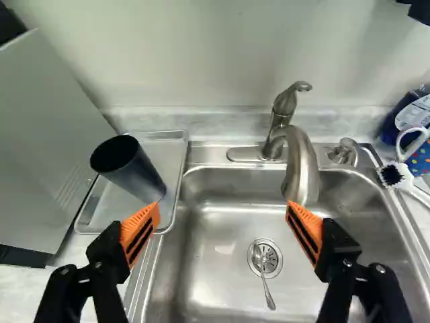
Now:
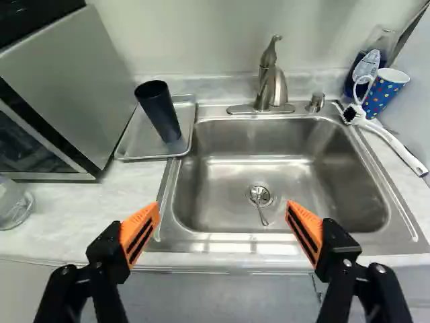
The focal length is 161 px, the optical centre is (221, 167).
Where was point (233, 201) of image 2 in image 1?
[232, 268]
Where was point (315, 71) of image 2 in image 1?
[344, 109]
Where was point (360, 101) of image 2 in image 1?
[403, 155]
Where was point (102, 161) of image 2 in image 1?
[55, 242]
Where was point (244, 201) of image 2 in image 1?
[246, 268]
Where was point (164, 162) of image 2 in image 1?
hidden
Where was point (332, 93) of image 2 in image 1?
[364, 135]
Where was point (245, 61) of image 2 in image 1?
[253, 94]
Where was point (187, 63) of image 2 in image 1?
[176, 95]
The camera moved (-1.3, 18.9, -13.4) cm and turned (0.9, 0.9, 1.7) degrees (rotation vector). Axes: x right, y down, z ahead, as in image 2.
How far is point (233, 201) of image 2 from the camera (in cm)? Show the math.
Same point in image 1: (232, 268)
Lens distortion: small
Corrected for the turn = (232, 268) rotated by (-0.9, -0.9, -1.7) degrees = (233, 271)
Disparity in y = 271 - 201 = 70 px
Pixels from centre = 271 - 167 = 104 px
Depth = (focal length × move down - pixels from centre × move ahead) / disparity = (161 × 18.9 - 104 × (-13.4)) / 70 = (3042.9 - (-1393.6)) / 70 = 4436.5 / 70 = 63.4 cm
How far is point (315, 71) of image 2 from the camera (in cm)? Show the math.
Same point in image 1: (344, 109)
Lens distortion: small
Corrected for the turn = (344, 109) rotated by (-0.9, -0.9, -1.7) degrees = (338, 109)
Disparity in y = 109 - 71 = 38 px
Pixels from centre = 109 - 167 = -58 px
Depth = (focal length × move down - pixels from centre × move ahead) / disparity = (161 × 18.9 - (-58) × (-13.4)) / 38 = (3042.9 - 777.2) / 38 = 2265.7 / 38 = 59.6 cm
